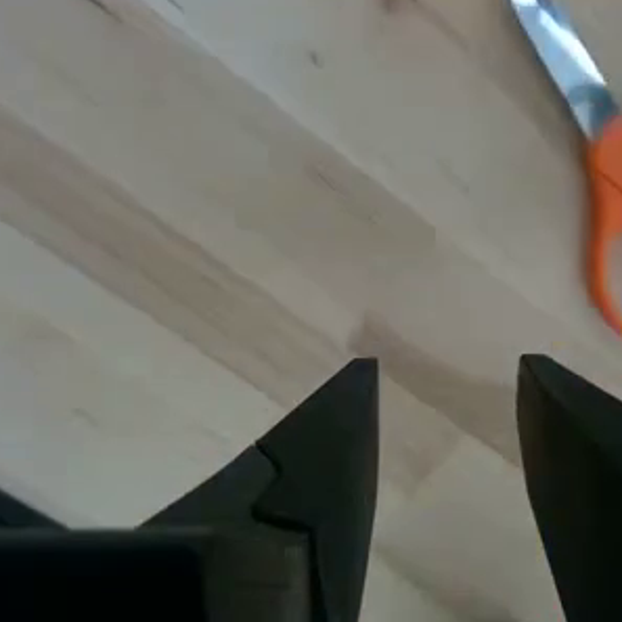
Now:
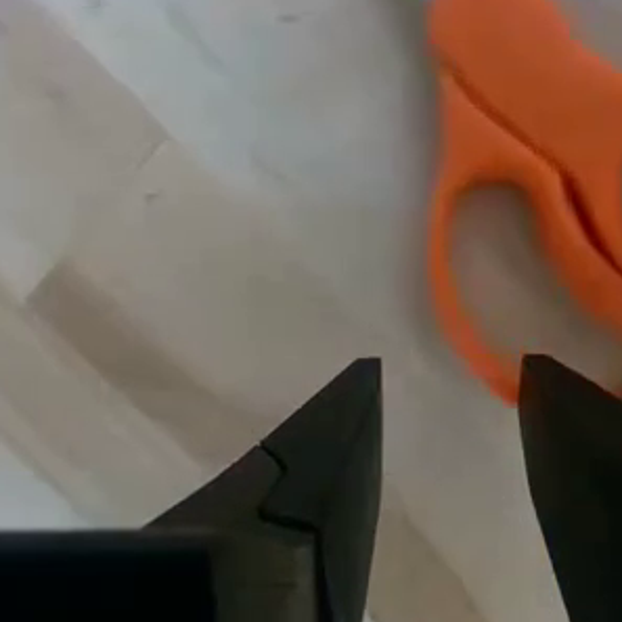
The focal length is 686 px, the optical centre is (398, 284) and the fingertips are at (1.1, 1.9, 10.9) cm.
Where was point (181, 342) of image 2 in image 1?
[444, 352]
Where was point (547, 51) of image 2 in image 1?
out of view
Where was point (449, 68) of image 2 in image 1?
[606, 177]
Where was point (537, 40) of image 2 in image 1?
out of view
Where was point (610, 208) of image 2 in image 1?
out of view
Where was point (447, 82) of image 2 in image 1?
[606, 185]
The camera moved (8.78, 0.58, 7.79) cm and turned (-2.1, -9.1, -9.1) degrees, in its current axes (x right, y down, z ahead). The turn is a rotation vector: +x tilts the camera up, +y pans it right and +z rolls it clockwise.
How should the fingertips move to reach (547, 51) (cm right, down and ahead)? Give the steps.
Match in image 1: out of view, so can't triangulate
Depth ≈ 11.9 cm
Right of the camera = (x - centre x) · depth / focal length = (547 - 398) · 11.9 / 686 = 2.6 cm
Down from the camera = (y - centre y) · depth / focal length = (51 - 284) · 11.9 / 686 = -4.0 cm
From the fingertips = (right, down, depth) - fingertips = (2.6, -4.0, 11.9) - (1.1, 1.9, 10.9) = (1.5, -5.9, 1.0) cm
Between the fingers? no
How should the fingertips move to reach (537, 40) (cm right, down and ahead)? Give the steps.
Match in image 1: out of view, so can't triangulate
Depth ≈ 11.9 cm
Right of the camera = (x - centre x) · depth / focal length = (537 - 398) · 11.9 / 686 = 2.4 cm
Down from the camera = (y - centre y) · depth / focal length = (40 - 284) · 11.9 / 686 = -4.2 cm
From the fingertips = (right, down, depth) - fingertips = (2.4, -4.2, 11.9) - (1.1, 1.9, 10.9) = (1.3, -6.1, 1.0) cm
Between the fingers? no
